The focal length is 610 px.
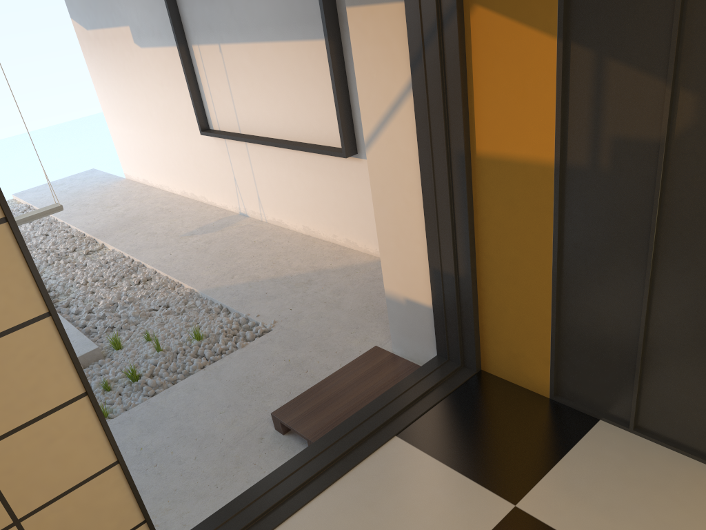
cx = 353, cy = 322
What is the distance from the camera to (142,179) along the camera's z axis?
712 centimetres

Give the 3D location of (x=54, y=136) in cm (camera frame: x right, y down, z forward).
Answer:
(-730, -455, 1486)

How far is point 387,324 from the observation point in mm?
3609

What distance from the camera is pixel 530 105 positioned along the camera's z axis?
81.9 inches

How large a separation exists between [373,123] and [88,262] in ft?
11.6

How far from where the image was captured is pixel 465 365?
2.90 m

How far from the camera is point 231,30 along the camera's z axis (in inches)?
178

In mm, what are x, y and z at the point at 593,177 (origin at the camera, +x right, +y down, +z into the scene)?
(809, -488, 2051)

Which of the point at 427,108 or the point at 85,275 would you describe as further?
the point at 85,275

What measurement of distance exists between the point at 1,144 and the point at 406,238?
15524 millimetres

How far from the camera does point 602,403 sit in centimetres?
245

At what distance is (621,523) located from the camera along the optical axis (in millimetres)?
2036

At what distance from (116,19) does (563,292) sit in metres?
5.40

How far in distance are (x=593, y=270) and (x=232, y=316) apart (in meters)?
2.50

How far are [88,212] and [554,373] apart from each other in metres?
5.56

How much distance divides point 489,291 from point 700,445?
97 cm

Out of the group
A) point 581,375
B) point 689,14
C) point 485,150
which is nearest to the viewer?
point 689,14

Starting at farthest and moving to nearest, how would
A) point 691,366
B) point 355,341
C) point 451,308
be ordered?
1. point 355,341
2. point 451,308
3. point 691,366

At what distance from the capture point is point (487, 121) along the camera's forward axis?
2.24m

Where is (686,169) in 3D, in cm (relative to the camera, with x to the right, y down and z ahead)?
(99, -46, 182)

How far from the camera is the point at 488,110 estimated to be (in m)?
2.21

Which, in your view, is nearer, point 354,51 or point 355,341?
point 354,51

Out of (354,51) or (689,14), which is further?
(354,51)
